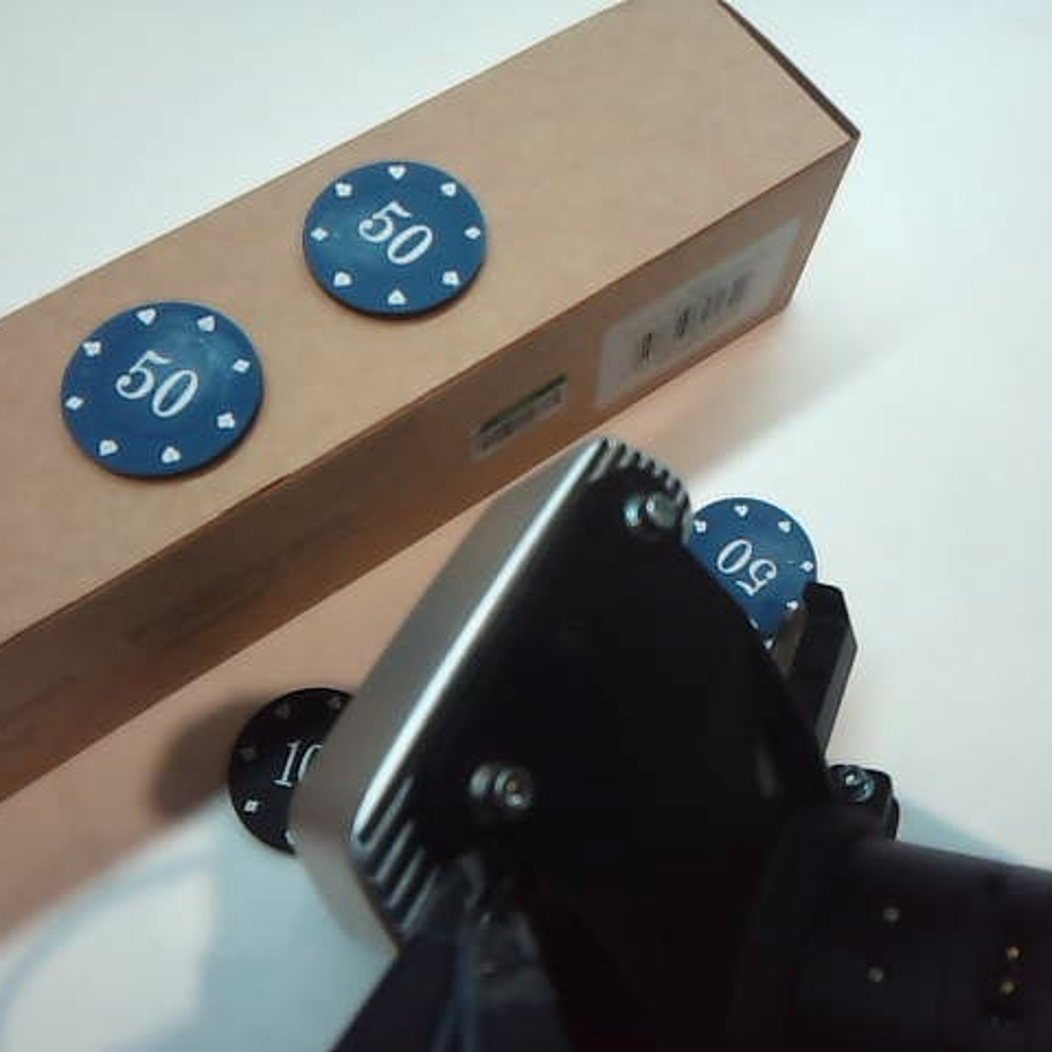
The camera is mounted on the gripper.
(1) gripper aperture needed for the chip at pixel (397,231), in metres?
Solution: Close to 0.039 m.
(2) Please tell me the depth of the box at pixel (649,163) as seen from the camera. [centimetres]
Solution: Roughly 22.7 cm from the viewpoint.
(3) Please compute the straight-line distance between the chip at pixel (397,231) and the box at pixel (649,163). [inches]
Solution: 2.3 in or so.
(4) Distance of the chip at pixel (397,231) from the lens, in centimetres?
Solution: It's 21.4 cm away.
